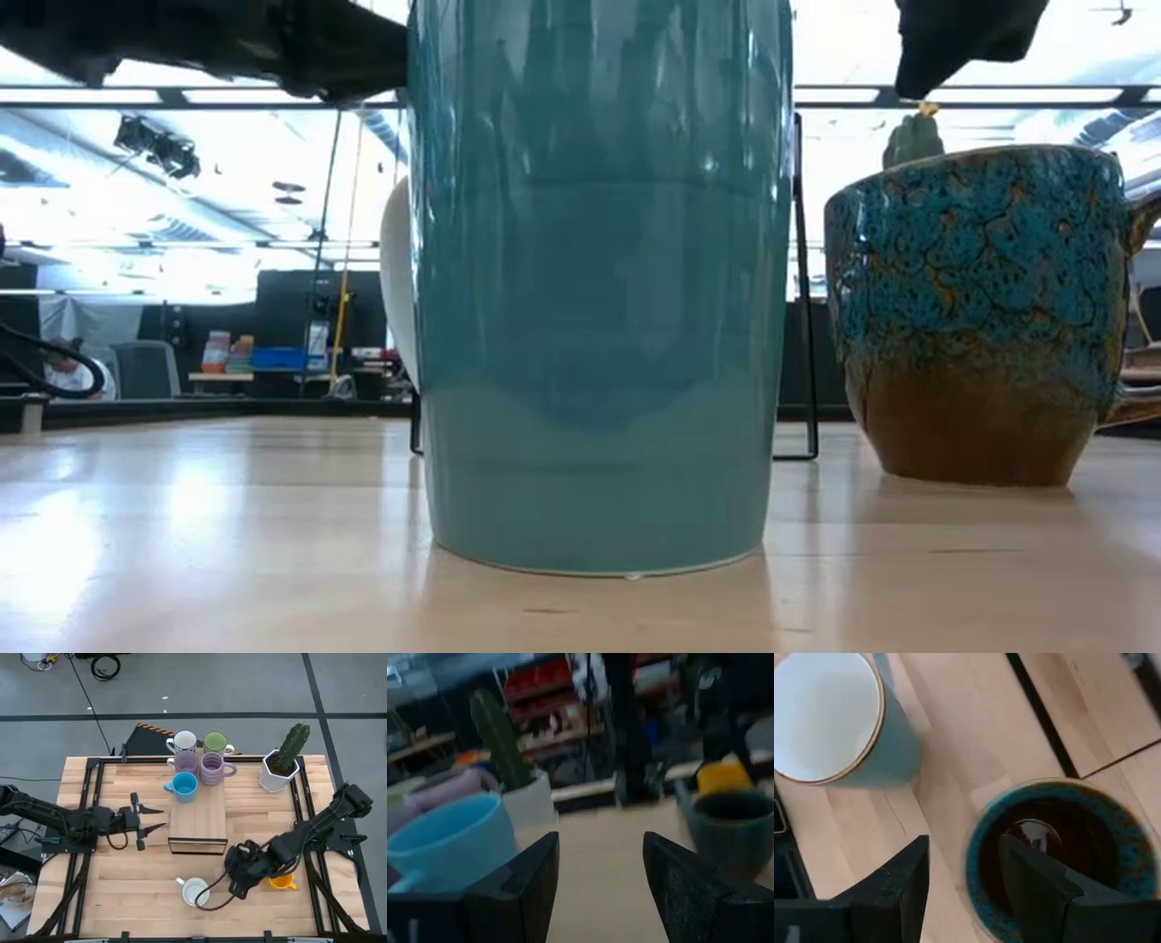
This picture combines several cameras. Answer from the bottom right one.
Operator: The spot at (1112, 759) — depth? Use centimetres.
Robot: Estimated at 25.0 cm.
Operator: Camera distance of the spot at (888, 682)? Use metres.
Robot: Around 0.278 m.
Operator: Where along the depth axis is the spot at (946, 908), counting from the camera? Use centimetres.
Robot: 25.2 cm or so.
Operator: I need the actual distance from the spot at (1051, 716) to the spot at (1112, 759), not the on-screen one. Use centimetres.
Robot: 6.8 cm or so.
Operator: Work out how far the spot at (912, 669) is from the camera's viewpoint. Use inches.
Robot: 10.9 in.
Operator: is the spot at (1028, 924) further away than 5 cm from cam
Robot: Yes
